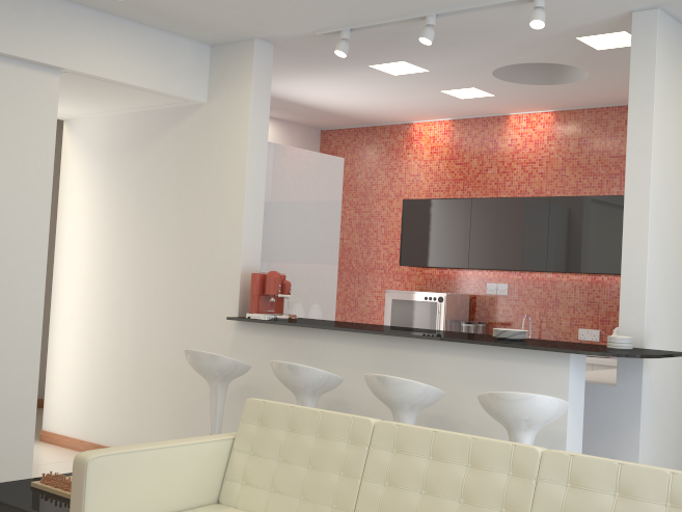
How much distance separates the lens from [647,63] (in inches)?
208

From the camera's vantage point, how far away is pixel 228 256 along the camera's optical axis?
6581 mm

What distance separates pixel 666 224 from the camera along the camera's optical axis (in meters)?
5.43

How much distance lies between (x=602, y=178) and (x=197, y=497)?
5.21 metres

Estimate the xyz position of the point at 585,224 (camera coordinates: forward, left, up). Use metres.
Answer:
(7.77, -2.09, 0.27)

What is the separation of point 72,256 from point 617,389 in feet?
15.4

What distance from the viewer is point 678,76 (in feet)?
18.1

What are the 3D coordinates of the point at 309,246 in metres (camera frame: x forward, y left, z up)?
(7.28, 0.24, 0.07)

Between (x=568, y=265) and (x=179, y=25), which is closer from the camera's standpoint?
(x=179, y=25)

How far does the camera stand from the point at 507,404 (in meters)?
4.42

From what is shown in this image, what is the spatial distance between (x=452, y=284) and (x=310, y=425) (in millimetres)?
5135

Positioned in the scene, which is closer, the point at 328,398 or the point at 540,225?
the point at 328,398

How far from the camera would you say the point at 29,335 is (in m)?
5.89

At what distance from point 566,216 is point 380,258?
7.74 feet

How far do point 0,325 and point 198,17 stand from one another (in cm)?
235

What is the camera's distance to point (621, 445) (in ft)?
17.3

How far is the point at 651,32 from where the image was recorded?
5.28 m

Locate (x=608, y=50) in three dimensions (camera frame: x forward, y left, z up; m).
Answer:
(6.27, -1.85, 1.42)

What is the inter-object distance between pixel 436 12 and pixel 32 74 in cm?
257

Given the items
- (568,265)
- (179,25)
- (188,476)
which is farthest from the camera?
(568,265)

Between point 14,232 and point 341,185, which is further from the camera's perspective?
point 341,185

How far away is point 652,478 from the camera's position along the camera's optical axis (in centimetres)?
307

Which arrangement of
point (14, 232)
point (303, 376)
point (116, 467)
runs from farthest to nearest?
point (14, 232) → point (303, 376) → point (116, 467)
